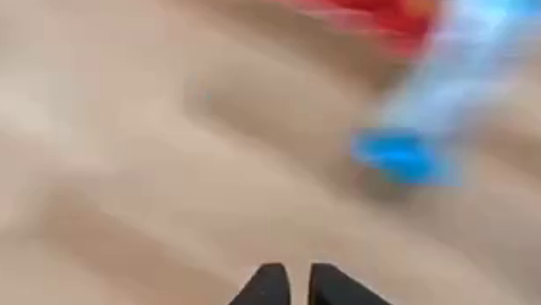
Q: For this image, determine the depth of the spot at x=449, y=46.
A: 9.5 in from the camera.
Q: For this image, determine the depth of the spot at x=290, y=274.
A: 9.9 in from the camera.
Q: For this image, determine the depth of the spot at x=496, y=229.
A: 9.7 in from the camera.
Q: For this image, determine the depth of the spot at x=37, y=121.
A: 10.5 in from the camera.
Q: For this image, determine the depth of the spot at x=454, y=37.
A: 9.5 in from the camera.
